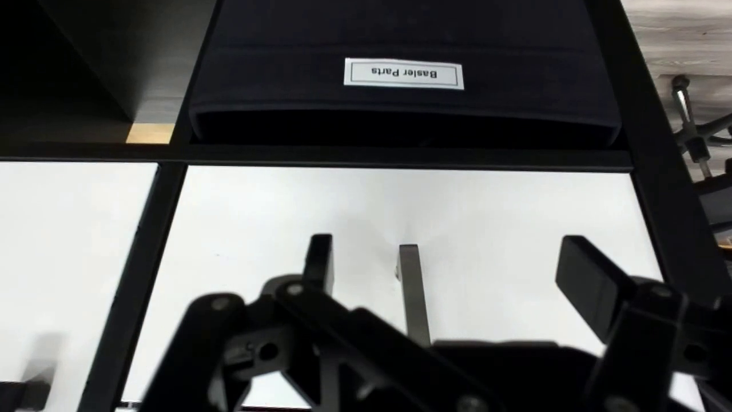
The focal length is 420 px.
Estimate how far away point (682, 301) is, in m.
0.11
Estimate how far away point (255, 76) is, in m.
0.32
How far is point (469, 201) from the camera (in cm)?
30.1
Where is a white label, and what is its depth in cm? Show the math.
Pixel: (369, 72)
Opposite edges: (345, 71), (462, 75)
Size in the image = √((462 - 345)² + (75 - 71)²) = 117 px
Physical size ≈ 8.9 cm
Distance = focal length × physical size / size in the image = 420 × 8.9 / 117 = 31.9 cm
